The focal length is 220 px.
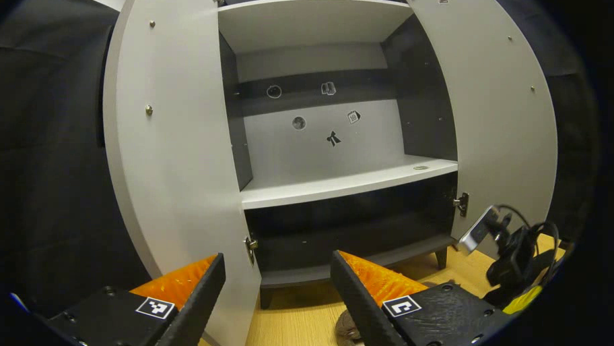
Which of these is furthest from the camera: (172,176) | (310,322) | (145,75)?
(310,322)

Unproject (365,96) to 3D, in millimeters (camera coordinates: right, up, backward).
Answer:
(181, 259, -597)

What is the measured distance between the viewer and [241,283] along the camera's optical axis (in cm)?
27.7

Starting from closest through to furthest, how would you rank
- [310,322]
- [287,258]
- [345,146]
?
[310,322], [287,258], [345,146]

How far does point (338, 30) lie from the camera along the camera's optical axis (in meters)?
0.484

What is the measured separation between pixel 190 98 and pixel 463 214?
1.747 feet

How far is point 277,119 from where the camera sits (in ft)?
1.943

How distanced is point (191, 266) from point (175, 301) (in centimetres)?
4.4

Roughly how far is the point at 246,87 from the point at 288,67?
143 mm

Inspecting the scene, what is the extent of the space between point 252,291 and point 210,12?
0.588 metres

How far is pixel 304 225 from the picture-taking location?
620 mm

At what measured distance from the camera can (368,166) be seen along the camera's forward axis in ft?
2.096

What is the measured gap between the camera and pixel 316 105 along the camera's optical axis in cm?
59.3

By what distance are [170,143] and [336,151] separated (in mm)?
510

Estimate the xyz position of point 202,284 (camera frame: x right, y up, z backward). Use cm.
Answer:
(-5.6, -7.2, -9.5)

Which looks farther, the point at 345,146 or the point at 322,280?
the point at 345,146

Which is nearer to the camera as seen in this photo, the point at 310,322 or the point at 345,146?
the point at 310,322

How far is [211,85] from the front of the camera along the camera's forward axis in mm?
272

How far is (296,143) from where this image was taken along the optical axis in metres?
0.610

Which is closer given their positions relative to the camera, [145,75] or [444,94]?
[145,75]

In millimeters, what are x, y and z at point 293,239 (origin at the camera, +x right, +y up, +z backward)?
(-32, -201, -553)

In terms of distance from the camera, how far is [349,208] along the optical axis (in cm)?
62.4

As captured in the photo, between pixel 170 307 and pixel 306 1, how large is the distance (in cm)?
56.3
